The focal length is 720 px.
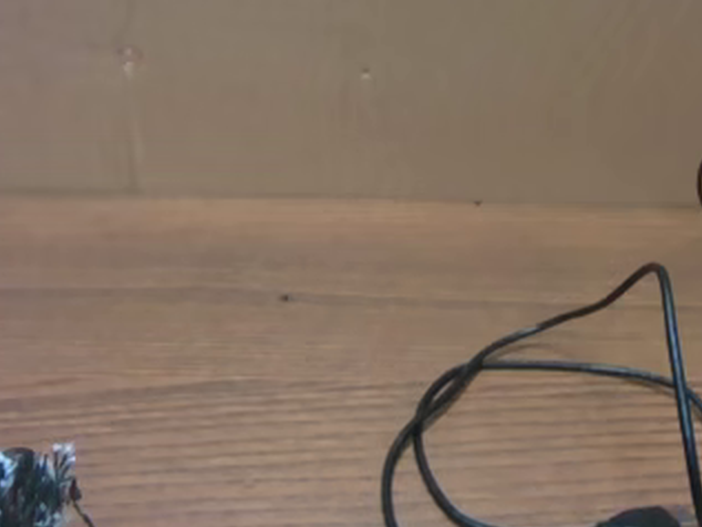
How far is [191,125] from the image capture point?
2.007 ft

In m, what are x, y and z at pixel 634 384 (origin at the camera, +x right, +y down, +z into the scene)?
(0.164, 0.070, 0.403)

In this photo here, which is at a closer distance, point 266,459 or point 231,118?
point 266,459

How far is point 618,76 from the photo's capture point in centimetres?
57.4

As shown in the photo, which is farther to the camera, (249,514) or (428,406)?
(428,406)

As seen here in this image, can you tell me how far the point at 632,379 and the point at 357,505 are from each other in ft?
0.598

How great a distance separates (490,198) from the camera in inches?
24.74

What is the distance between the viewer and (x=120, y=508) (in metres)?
0.332

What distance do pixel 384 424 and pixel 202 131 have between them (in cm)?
33.7

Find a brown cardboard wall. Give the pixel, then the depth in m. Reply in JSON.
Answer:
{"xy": [388, 9], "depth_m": 0.560}

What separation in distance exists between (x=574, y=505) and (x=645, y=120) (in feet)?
1.254

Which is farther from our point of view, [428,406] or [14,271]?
[14,271]

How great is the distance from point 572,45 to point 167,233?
0.357 m

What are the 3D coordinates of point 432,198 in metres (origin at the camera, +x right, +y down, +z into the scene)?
(0.074, -0.058, 0.631)

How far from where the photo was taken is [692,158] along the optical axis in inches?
23.74

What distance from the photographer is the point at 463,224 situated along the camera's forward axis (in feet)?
1.932

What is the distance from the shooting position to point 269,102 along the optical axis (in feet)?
1.967

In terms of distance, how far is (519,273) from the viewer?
20.31 inches
